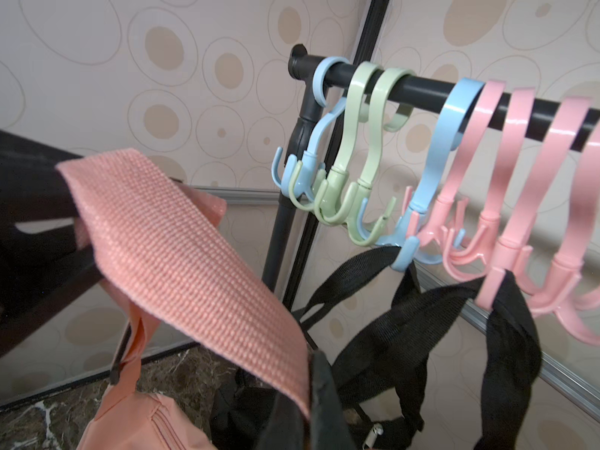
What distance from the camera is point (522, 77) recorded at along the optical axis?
405 millimetres

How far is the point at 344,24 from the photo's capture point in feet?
1.902

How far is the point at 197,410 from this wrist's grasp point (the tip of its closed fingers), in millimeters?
647

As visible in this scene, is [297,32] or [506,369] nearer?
[506,369]

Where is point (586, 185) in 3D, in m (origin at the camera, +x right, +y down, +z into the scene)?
(0.134, -0.017, 0.113)

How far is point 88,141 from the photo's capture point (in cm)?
42.3

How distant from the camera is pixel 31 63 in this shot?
1.150 ft

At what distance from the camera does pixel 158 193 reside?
0.278 ft

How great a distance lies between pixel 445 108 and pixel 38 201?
185 millimetres

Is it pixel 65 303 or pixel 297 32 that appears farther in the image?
pixel 297 32

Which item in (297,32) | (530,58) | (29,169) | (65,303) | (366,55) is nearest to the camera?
(29,169)

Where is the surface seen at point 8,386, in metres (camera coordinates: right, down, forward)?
(-0.599, 0.309, 0.536)

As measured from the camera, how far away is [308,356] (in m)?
0.089

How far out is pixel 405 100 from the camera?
177mm

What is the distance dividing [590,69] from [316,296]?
0.497 meters

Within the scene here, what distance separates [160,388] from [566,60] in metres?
0.967

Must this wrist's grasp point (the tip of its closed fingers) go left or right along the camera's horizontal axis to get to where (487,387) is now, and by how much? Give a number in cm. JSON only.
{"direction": "right", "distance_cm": 11.4}

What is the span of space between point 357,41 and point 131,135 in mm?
551

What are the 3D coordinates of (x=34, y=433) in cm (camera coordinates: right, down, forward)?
(-49.5, 36.3, 48.5)

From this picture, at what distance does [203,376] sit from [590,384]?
75.4cm

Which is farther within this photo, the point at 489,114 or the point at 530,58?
the point at 530,58

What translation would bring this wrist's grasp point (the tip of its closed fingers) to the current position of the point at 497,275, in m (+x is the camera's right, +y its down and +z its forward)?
(0.110, -0.023, 0.046)

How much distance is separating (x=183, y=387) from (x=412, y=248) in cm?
67.1

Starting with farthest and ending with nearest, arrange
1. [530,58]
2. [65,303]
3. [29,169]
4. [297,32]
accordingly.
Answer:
[297,32] → [530,58] → [65,303] → [29,169]

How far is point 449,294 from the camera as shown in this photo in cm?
15.5

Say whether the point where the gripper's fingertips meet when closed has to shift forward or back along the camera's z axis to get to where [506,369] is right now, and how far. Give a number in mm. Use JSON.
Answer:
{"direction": "forward", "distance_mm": 50}

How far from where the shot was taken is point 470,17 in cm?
45.7
